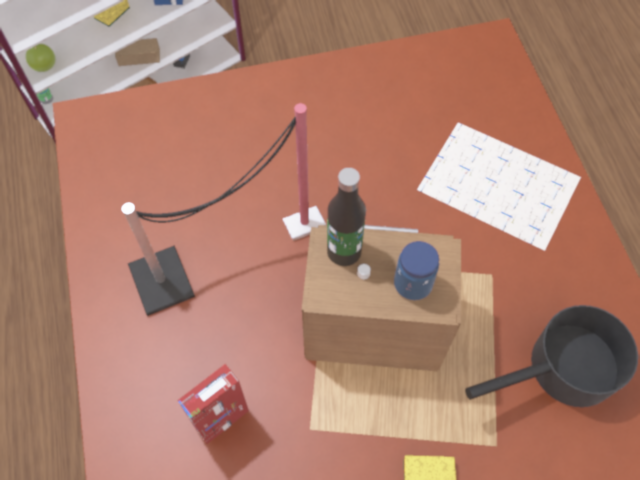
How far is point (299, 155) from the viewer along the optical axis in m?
1.29

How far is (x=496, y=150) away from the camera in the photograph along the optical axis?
5.334ft

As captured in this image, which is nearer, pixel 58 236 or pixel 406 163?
pixel 406 163

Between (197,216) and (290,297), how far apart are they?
27.7 centimetres

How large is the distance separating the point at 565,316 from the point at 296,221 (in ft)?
1.87

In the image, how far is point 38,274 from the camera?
7.192ft

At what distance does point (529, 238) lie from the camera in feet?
4.99

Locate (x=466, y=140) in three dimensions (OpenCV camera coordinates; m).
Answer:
(0.333, -0.226, 1.639)

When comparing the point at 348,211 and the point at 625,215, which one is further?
the point at 625,215

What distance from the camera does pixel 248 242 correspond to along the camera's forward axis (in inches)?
59.66

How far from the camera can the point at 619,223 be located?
7.469 ft

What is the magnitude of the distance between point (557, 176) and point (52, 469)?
148.5 cm

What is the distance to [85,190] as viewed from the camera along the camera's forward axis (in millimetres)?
1576

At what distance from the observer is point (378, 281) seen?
3.959ft

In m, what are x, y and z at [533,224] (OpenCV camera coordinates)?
(0.455, -0.033, 1.536)

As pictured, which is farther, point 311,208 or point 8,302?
point 8,302

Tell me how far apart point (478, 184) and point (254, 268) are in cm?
52.5
